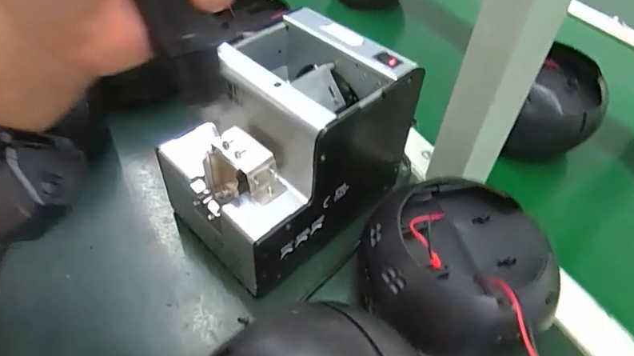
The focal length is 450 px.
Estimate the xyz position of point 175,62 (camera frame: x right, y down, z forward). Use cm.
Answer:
(-11.7, -9.6, 36.5)

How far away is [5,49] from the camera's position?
0.180 meters

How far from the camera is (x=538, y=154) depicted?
1.591ft

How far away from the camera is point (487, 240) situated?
32.7 cm

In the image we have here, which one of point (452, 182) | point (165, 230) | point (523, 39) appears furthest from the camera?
point (165, 230)

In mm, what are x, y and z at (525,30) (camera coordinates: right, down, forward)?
(142, -101, 311)

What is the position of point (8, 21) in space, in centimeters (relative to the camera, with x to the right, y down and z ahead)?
(-12.2, -6.2, 17.0)

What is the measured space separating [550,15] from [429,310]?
0.210 m

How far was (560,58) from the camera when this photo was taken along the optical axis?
479mm

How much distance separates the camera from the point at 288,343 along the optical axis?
0.219 metres

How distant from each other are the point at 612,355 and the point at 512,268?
12.0 centimetres

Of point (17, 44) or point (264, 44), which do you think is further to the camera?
point (264, 44)

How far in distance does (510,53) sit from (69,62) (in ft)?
0.930

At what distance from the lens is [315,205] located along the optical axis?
334 mm

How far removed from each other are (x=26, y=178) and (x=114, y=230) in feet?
0.722

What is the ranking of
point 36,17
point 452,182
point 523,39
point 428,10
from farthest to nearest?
point 428,10 → point 452,182 → point 523,39 → point 36,17

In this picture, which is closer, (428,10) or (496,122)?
(496,122)

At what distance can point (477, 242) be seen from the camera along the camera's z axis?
12.95 inches

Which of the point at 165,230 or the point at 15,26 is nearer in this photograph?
the point at 15,26

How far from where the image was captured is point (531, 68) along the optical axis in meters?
0.338

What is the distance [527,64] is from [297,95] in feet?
0.558

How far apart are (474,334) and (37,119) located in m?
0.278

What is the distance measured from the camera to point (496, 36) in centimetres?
32.9
